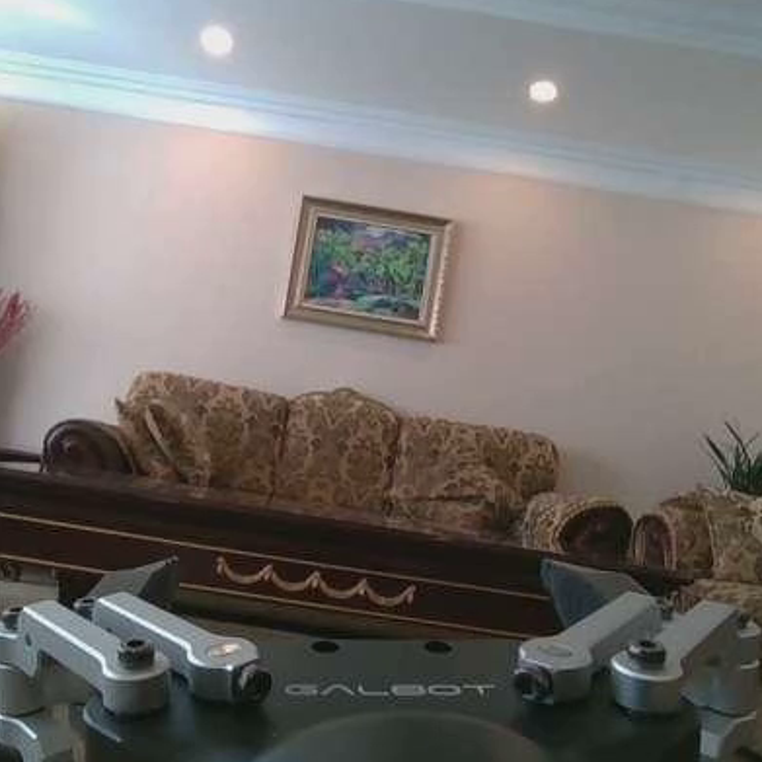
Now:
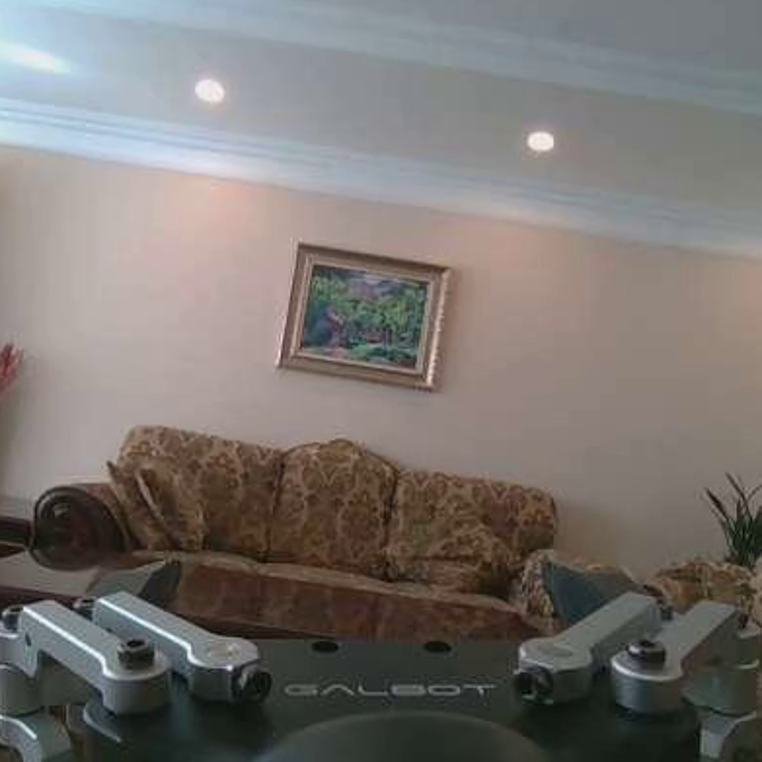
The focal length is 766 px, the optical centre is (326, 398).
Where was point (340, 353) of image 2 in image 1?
[344, 304]
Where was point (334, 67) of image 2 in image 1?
[340, 11]
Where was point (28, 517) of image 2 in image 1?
[37, 451]
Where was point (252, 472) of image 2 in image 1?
[258, 417]
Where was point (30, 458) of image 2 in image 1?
[36, 407]
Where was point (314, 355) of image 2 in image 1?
[318, 306]
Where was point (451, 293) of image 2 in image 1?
[453, 245]
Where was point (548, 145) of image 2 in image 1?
[551, 95]
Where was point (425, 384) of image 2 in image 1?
[428, 335]
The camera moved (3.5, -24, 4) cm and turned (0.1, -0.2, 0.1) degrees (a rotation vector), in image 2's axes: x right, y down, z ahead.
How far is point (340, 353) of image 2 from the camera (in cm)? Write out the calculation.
In image 1: (344, 304)
Lens distortion: small
Corrected for the turn = (344, 304) rotated by (-0.1, 0.2, -0.1) degrees = (347, 305)
Parallax in y = 305 - 353 = -48 px
Pixels from centre = 305 - 398 = -93 px
Depth = (focal length × move down - pixels from centre × move ahead) / parallax = (766 × (-24) - (-93) × 4) / (-48) = (-18384 - (-372)) / (-48) = -18012 / (-48) = 375.2 cm
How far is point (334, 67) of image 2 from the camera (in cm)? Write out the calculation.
In image 1: (340, 11)
Lens distortion: small
Corrected for the turn = (340, 11) rotated by (-0.1, 0.2, -0.1) degrees = (342, 13)
Parallax in y = 13 - 67 = -54 px
Pixels from centre = 13 - 398 = -385 px
Depth = (focal length × move down - pixels from centre × move ahead) / parallax = (766 × (-24) - (-385) × 4) / (-54) = (-18384 - (-1540)) / (-54) = -16844 / (-54) = 311.9 cm
